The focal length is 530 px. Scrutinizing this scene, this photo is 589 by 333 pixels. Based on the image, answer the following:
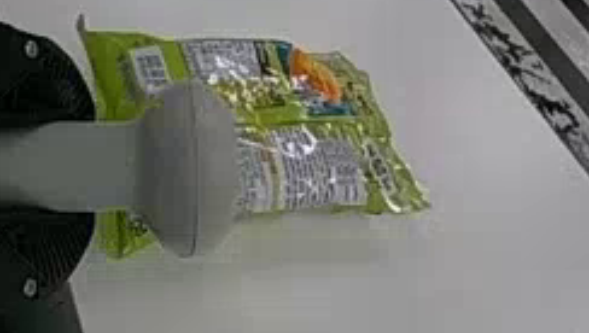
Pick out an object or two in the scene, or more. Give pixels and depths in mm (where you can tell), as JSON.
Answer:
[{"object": "scanner", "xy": [187, 167]}, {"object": "green snack bag", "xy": [319, 107], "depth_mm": 381}]

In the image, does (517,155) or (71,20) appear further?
(517,155)

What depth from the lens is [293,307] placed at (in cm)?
34.0

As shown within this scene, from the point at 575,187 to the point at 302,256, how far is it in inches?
15.67

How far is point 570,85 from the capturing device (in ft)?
9.325

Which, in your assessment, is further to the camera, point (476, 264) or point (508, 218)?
point (508, 218)

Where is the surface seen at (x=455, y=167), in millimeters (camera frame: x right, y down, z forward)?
(156, 1, 525)

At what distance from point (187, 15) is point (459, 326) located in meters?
0.343

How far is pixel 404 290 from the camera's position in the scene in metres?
0.396

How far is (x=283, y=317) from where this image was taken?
1.093ft

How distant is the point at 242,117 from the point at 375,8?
36.6 centimetres

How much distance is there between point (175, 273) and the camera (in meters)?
0.313

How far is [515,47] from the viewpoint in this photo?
2801 mm

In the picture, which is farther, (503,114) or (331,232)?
(503,114)

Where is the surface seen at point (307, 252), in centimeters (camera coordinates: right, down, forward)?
(0.8, 6.0, 37.2)

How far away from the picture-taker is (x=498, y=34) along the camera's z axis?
2.773 m

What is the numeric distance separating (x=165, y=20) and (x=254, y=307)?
26.0cm

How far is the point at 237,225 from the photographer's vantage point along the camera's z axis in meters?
0.357
